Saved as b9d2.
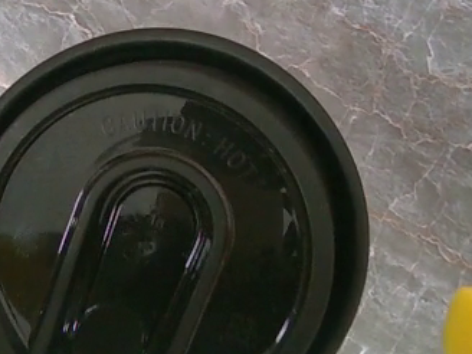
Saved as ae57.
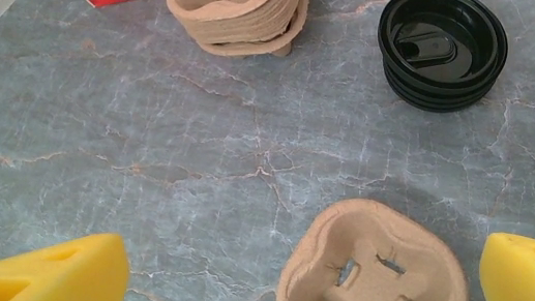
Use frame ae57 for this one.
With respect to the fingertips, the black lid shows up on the right side of the frame.
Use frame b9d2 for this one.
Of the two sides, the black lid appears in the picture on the left.
